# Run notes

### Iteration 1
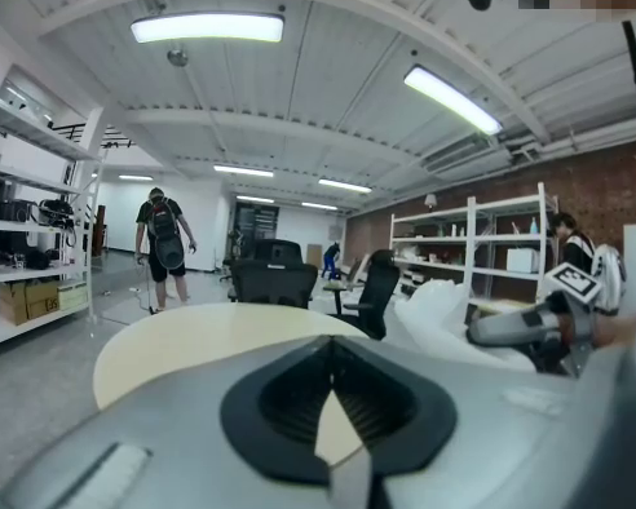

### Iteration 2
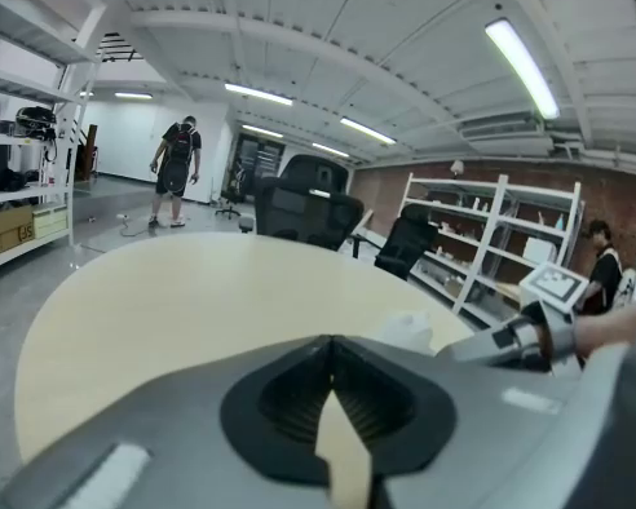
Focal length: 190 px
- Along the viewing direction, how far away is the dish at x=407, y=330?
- It's about 0.17 metres away.
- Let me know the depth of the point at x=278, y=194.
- About 0.68 metres from the camera.
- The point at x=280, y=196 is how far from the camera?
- Approximately 0.69 metres.
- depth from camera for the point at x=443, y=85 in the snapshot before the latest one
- Maybe 0.92 metres.
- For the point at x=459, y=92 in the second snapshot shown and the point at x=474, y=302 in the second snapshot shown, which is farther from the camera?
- The point at x=474, y=302 in the second snapshot shown.
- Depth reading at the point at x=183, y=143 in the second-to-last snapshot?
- Roughly 2.69 metres from the viewpoint.
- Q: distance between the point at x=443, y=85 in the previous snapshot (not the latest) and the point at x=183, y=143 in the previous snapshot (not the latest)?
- 3.73 metres or so.
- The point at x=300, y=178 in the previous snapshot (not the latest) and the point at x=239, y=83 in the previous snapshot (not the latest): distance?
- approx 2.56 metres
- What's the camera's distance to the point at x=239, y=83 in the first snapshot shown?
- I'd say 1.49 metres.
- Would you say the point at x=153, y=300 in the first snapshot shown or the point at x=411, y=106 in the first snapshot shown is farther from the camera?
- The point at x=153, y=300 in the first snapshot shown is deeper.
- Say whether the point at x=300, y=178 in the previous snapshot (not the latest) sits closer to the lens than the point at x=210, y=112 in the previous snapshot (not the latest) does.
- no
